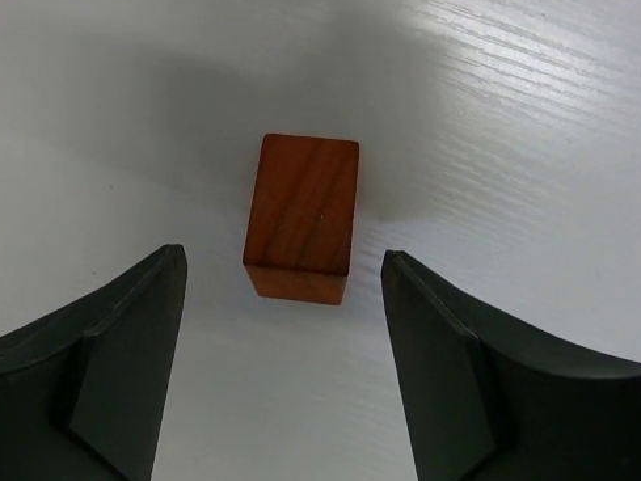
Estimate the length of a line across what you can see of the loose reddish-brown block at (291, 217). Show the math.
Actual size ≈ 2.9 cm
Edge pixels: (249, 213), (352, 224)
Size in the image = √((352 - 249)² + (224 - 213)²) = 104 px
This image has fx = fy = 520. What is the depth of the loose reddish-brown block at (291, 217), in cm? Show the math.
Depth = focal length × actual size / size in the image = 520 × 2.9 / 104 = 14.5 cm
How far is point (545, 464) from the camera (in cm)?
6.0
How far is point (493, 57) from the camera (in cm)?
14.4
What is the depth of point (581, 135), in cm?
14.9
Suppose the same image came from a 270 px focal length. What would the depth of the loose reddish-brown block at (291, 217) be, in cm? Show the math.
Depth = focal length × actual size / size in the image = 270 × 2.9 / 104 = 7.5 cm
